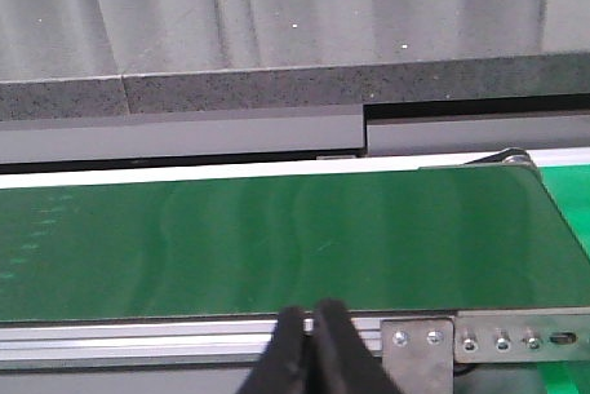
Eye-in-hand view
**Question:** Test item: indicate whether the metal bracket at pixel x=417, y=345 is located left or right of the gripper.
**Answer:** Right

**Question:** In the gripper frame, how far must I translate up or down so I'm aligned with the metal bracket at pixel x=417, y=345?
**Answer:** Down: 105 mm

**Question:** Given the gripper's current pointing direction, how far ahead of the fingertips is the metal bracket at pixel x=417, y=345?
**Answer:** 152 mm

